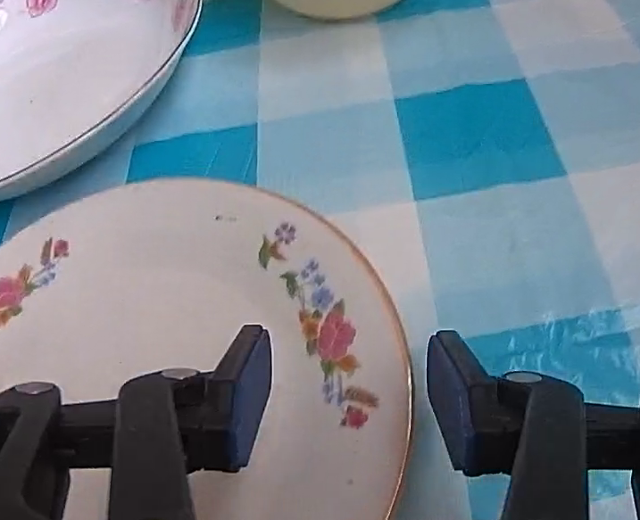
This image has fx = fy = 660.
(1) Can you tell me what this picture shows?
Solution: A black two-fingered gripper is positioned over the edge of a floral-patterned plate on a blue-and-white checked tablecloth, with other pale dishware partly visible at the top.
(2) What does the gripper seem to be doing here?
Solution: It seems to be lining up its open fingers around the rim of a plate, perhaps to pick it up or having just put it down.
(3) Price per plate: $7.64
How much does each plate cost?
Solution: Each plate costs $7.64.
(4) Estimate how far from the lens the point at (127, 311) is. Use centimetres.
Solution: 21.7 centimeters
